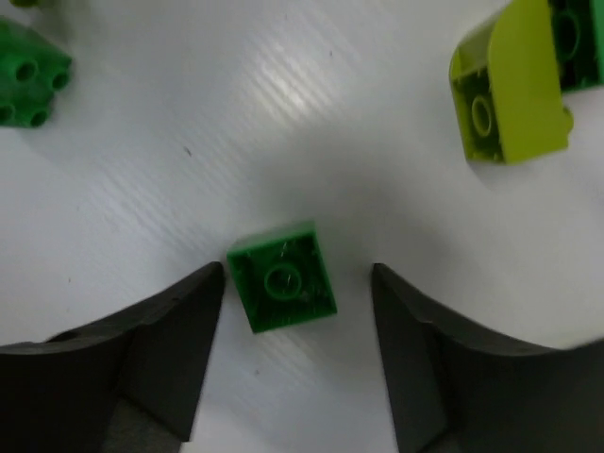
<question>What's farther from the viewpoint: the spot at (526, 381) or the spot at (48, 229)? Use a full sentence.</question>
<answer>Between the spot at (526, 381) and the spot at (48, 229), the greater distance from the camera belongs to the spot at (48, 229).</answer>
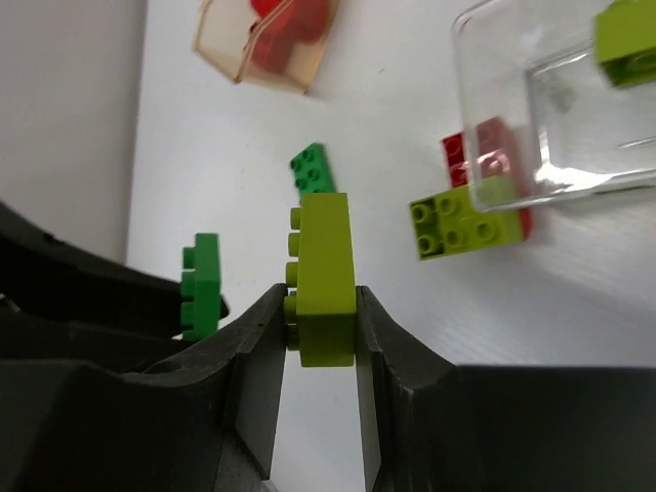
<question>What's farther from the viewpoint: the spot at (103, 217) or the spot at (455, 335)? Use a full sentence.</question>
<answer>Between the spot at (103, 217) and the spot at (455, 335), the greater distance from the camera belongs to the spot at (103, 217).</answer>
